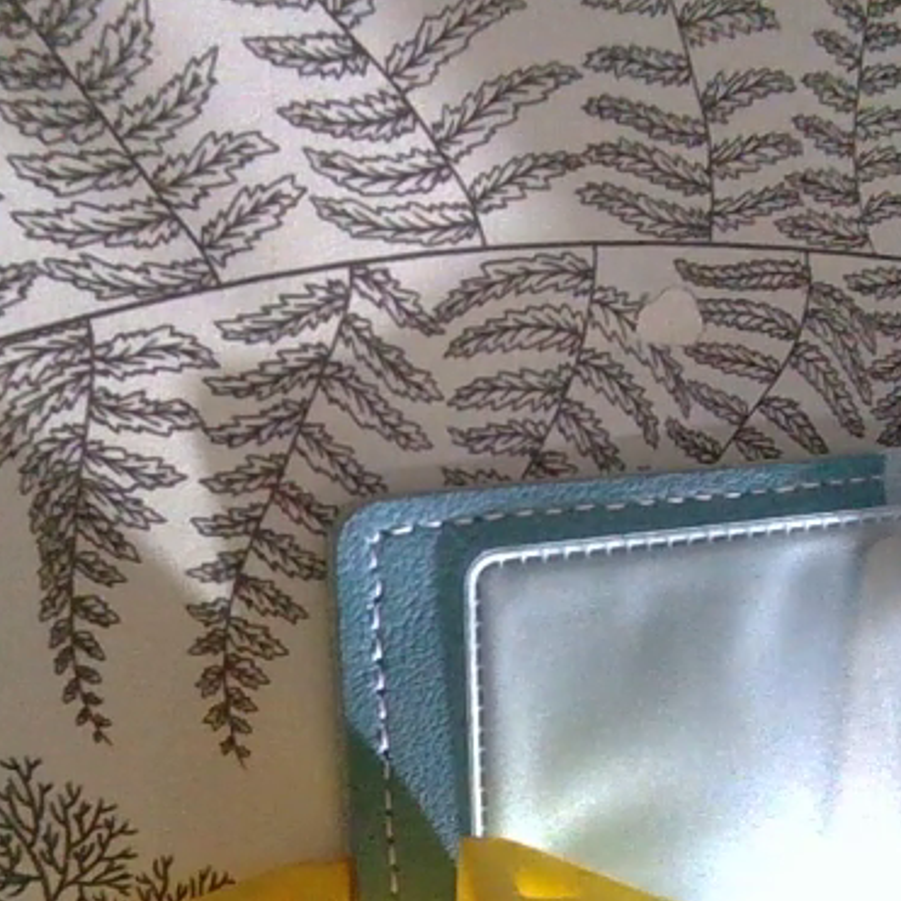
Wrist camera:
With respect to the picture, does the pale fern-printed cloth located at (88,324) head down or up to reach the small teal-blue stitched pouch located at (397,593)?
down

In the photo, is the small teal-blue stitched pouch located at (397,593) right or left of the pale fern-printed cloth located at (88,324)?
right

